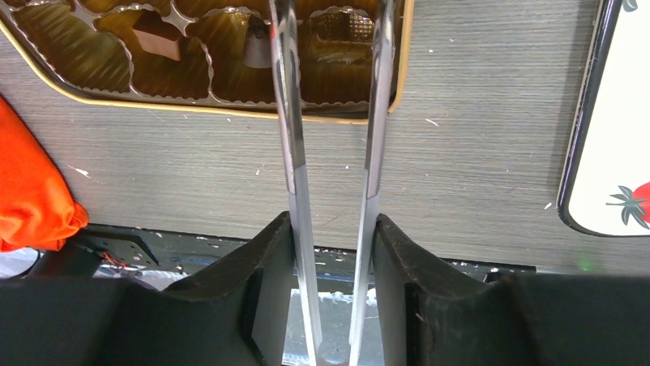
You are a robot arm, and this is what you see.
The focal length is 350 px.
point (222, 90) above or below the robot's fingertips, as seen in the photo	above
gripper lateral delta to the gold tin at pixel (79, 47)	13 cm to the left
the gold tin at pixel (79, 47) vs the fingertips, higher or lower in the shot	higher
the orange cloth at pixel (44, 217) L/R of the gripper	left
